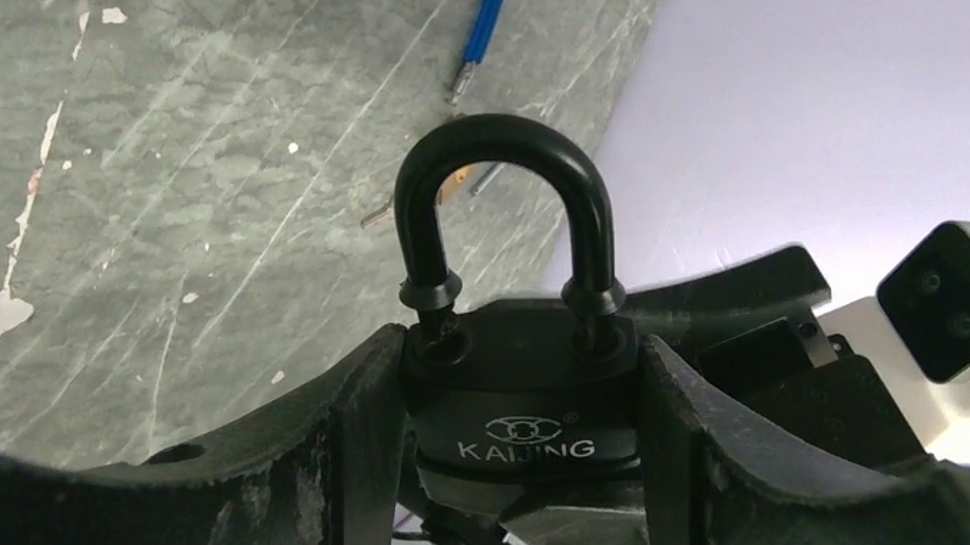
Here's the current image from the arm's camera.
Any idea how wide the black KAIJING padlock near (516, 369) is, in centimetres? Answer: 4.0 cm or so.
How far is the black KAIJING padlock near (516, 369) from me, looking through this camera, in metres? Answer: The camera is 0.125 m from the black KAIJING padlock near (516, 369).
